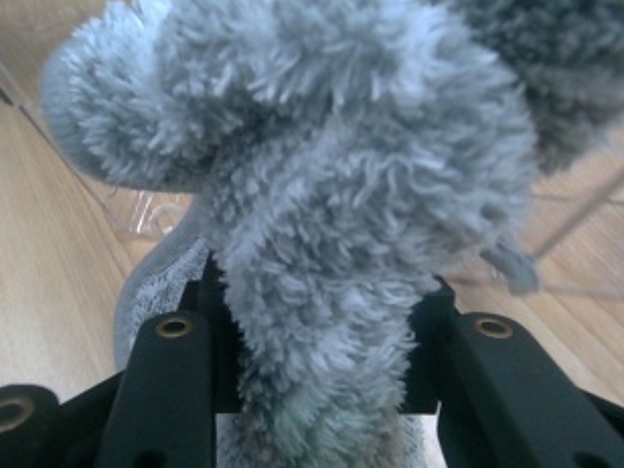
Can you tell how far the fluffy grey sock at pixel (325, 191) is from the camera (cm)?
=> roughly 6.2cm
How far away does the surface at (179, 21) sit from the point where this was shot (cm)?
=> roughly 6.1cm
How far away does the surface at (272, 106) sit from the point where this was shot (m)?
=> roughly 0.061m
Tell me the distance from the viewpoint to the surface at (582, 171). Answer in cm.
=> roughly 20.4cm
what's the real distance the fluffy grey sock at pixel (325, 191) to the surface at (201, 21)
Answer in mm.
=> roughly 30mm
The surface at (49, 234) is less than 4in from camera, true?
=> no
